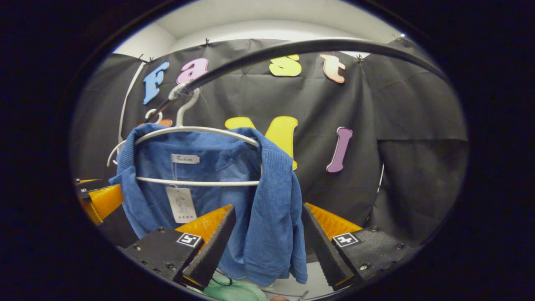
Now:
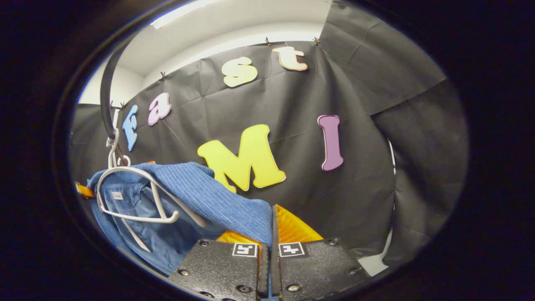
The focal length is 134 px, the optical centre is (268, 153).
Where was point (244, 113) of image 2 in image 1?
[280, 103]
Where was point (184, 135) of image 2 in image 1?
[215, 103]
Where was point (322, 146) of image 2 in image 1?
[332, 151]
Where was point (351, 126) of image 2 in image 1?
[359, 142]
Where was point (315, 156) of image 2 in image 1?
[324, 157]
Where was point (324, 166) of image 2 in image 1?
[328, 168]
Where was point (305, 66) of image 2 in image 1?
[342, 79]
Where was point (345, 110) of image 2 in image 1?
[359, 128]
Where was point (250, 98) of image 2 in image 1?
[288, 91]
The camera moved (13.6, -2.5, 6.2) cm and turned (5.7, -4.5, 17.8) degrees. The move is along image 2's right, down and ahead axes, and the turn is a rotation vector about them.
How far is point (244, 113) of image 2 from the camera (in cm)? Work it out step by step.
In image 1: (280, 103)
Lens distortion: too large to triangulate
Estimated depth ≈ 58.6 cm
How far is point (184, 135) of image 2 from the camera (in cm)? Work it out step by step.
In image 1: (215, 103)
Lens distortion: too large to triangulate
Estimated depth ≈ 57.4 cm
